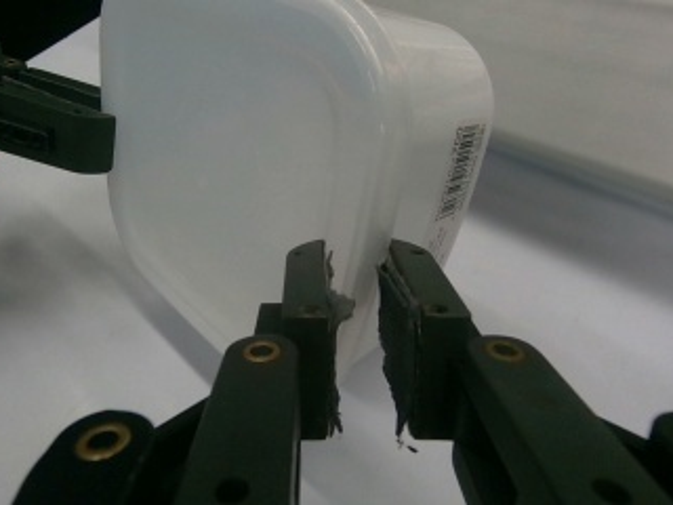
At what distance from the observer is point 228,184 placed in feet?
0.458

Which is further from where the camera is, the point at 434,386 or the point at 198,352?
the point at 198,352

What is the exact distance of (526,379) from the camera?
64mm

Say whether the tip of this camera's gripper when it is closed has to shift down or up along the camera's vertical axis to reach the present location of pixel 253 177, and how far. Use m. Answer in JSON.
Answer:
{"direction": "up", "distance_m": 0.028}

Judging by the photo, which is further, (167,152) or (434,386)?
(167,152)

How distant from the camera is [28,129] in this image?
15.5 cm

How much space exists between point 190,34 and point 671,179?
0.634 ft

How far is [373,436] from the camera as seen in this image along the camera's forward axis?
170mm

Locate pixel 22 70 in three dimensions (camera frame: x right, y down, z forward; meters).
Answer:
(-0.123, -0.071, 0.172)

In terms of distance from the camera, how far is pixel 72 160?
16.2cm

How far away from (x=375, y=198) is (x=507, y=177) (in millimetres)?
156

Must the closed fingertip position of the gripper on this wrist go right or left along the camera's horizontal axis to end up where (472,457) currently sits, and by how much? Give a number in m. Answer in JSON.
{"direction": "right", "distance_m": 0.017}

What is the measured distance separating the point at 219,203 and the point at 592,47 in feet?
0.739

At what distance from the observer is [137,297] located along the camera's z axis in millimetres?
228

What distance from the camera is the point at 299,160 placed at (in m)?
0.109

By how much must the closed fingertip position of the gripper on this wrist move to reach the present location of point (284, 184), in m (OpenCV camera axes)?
(-0.017, -0.024, 0.005)

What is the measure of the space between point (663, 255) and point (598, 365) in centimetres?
5.7

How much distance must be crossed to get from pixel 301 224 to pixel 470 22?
23.7 centimetres

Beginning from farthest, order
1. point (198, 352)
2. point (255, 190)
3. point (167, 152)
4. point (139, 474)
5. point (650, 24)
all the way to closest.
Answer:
1. point (650, 24)
2. point (198, 352)
3. point (167, 152)
4. point (255, 190)
5. point (139, 474)

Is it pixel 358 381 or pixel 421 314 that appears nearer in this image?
pixel 421 314

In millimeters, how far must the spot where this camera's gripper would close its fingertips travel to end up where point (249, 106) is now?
52

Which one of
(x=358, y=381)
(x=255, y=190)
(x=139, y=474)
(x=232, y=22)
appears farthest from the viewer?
(x=358, y=381)

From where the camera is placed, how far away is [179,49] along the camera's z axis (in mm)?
130

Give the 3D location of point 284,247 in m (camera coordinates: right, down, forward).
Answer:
(-0.015, -0.001, 0.128)

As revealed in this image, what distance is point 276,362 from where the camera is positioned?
0.219 ft

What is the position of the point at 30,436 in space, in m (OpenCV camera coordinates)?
(-0.134, 0.081, 0.193)

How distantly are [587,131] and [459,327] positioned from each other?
18.4cm
